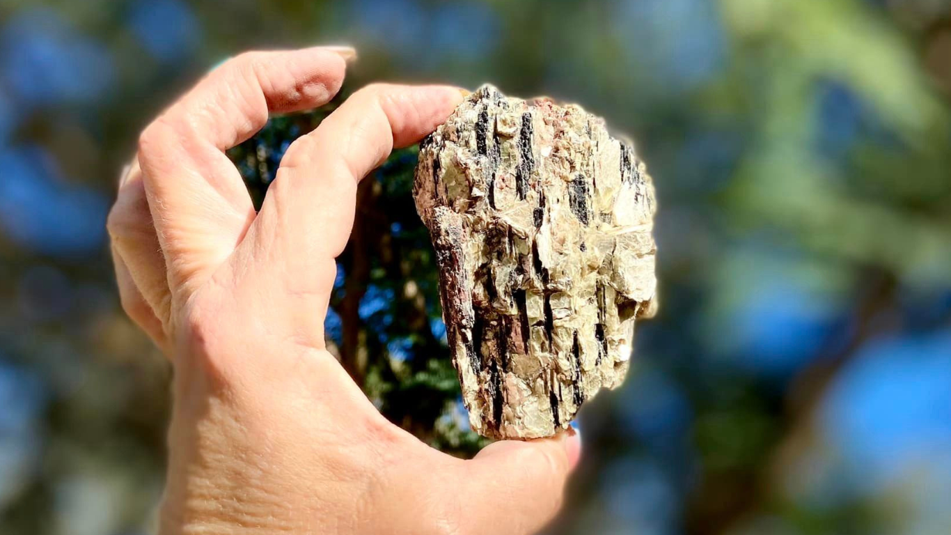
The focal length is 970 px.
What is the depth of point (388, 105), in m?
0.215
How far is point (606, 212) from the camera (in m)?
0.228
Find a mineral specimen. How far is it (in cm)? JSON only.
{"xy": [537, 257], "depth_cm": 21.6}
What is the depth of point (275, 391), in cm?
18.6
